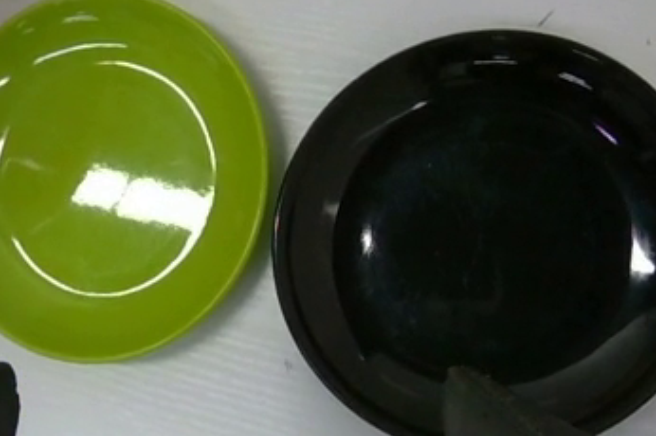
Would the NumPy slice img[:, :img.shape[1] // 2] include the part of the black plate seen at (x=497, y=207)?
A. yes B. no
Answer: B. no
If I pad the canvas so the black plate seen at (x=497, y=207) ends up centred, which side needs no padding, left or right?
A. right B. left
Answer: B. left
